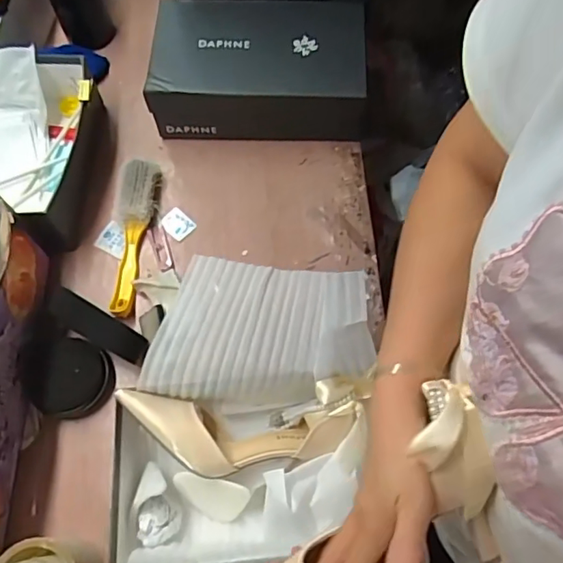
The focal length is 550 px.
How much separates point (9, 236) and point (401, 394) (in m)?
0.46

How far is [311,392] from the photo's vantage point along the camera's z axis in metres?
0.61

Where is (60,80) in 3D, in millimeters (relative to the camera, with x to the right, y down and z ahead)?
(-325, -295, 809)

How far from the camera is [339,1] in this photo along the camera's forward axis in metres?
0.79

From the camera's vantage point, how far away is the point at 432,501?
362mm

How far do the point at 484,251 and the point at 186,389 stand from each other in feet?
1.23

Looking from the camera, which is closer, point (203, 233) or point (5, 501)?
point (5, 501)

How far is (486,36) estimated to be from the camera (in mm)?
319

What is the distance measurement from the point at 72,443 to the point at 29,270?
0.692 ft

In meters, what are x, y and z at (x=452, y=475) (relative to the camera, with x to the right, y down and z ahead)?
(0.114, 0.129, 0.364)

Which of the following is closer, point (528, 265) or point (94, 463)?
point (528, 265)

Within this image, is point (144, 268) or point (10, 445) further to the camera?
point (144, 268)

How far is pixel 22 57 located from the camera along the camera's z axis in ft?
2.43

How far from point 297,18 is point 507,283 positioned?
626 mm

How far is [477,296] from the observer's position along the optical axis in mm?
316

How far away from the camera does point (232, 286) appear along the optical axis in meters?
0.61

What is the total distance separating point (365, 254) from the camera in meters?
0.73

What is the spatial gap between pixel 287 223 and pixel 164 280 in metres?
0.18

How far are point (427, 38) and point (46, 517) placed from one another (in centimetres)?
104.3

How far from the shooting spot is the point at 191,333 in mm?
595

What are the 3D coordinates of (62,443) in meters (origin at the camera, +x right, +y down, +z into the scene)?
(-0.257, 0.191, 0.645)

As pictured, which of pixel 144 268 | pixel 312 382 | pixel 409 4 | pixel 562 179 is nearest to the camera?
pixel 562 179

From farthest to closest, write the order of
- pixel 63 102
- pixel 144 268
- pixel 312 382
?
pixel 63 102 → pixel 144 268 → pixel 312 382
